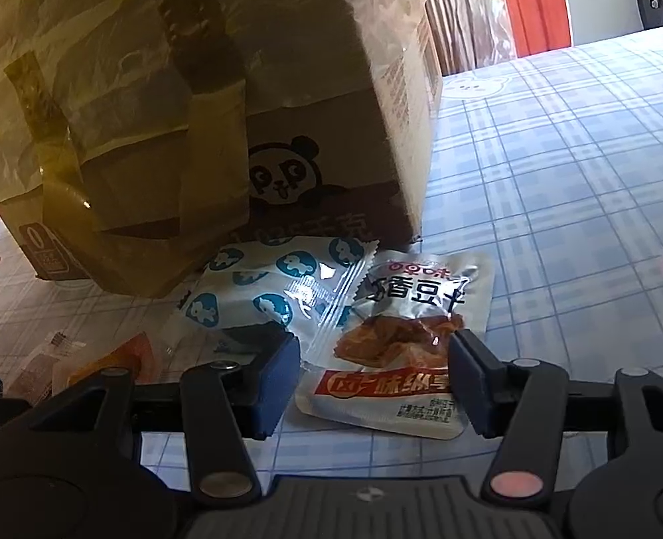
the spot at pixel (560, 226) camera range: 7.9 in
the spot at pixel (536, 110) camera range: 11.5 in
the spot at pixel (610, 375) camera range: 5.4 in
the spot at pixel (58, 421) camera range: 3.0 in
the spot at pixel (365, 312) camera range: 7.6 in
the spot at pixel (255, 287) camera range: 7.7 in
